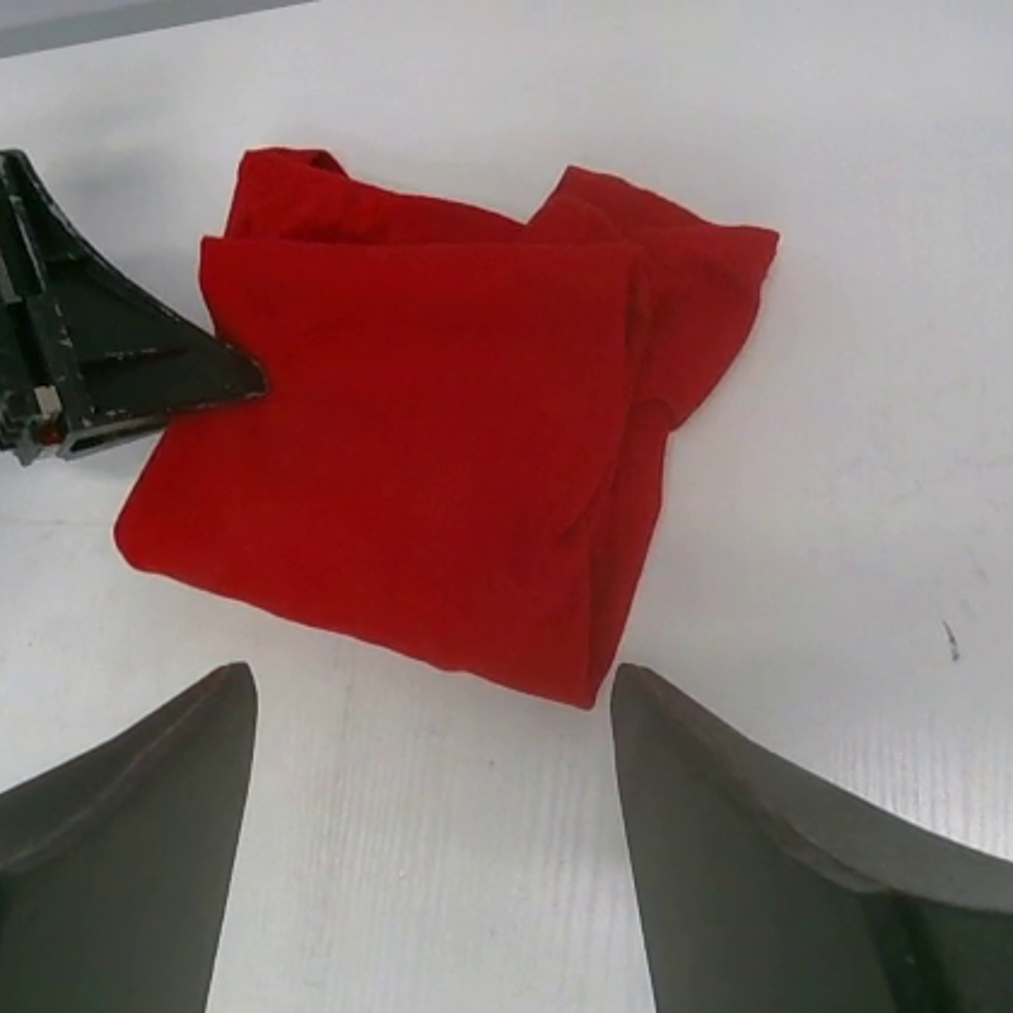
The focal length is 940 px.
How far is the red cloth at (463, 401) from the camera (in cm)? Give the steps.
Actual size ≈ 18.9 cm
Edge pixels: (215, 321), (662, 465)
Apparent size = sqrt((662 - 215)^2 + (465 - 321)^2) = 470 px
Distance from the camera = focal length * actual size / apparent size = 940 * 18.9 / 470 = 37.8 cm
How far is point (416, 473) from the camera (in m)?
0.354
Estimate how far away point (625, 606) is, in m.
0.334
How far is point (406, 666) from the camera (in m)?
0.362
